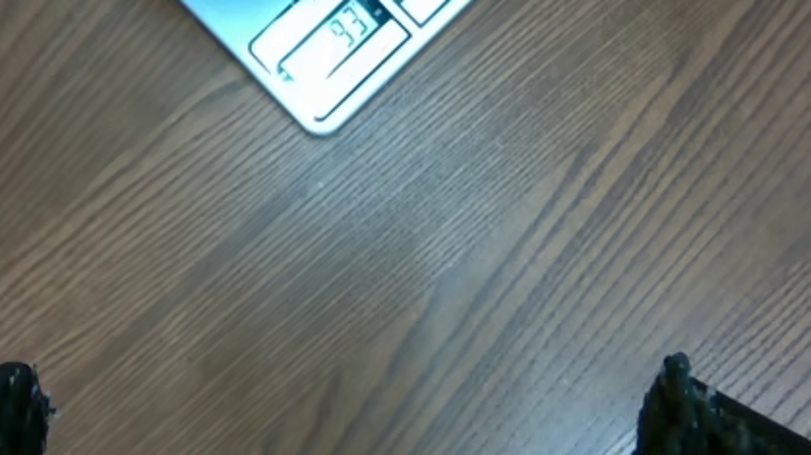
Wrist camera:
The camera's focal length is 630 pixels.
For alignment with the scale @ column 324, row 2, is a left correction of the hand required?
Yes
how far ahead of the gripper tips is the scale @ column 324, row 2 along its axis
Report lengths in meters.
For the fingertips to be even with the scale @ column 324, row 2, the arm must advance 0.265 meters.
